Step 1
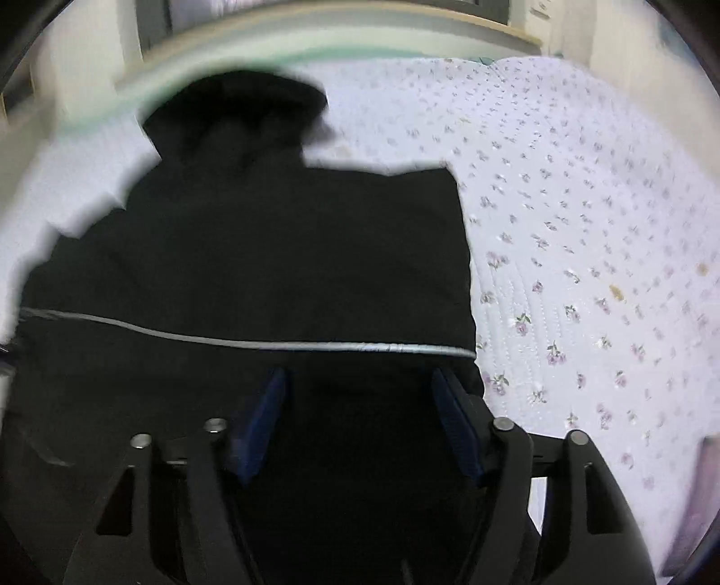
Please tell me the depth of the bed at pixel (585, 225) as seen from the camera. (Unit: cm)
I'd say 27.7 centimetres.

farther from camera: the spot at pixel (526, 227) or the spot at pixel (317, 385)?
The spot at pixel (526, 227), I'd say.

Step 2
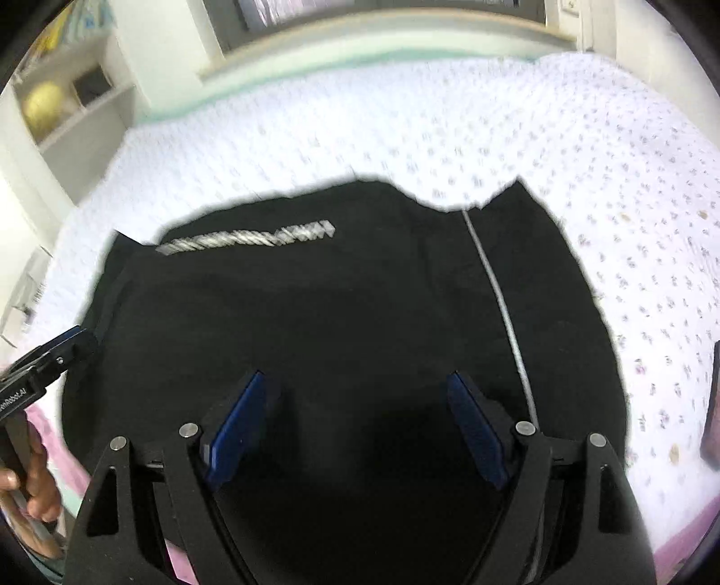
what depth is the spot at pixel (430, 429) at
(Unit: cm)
It's about 11.1 centimetres away.

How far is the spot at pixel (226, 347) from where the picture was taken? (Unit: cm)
Estimated at 13.9 centimetres.

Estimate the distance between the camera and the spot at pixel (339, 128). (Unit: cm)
I'd say 43.2 centimetres.

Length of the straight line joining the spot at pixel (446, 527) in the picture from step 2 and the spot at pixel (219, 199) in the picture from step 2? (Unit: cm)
About 47.0 centimetres, straight-line.

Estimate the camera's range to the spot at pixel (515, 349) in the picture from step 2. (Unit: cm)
Depth: 12.0 centimetres.

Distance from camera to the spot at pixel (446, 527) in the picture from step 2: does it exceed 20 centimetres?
no

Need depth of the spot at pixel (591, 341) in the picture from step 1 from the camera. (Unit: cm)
It's about 19.6 centimetres away.

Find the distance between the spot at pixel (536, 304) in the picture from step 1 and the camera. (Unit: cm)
Around 22.3 centimetres.

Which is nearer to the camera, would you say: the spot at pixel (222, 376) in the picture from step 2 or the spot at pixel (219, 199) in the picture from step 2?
That would be the spot at pixel (222, 376) in the picture from step 2.

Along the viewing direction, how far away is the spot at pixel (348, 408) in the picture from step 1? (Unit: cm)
Estimated at 13.0 centimetres.

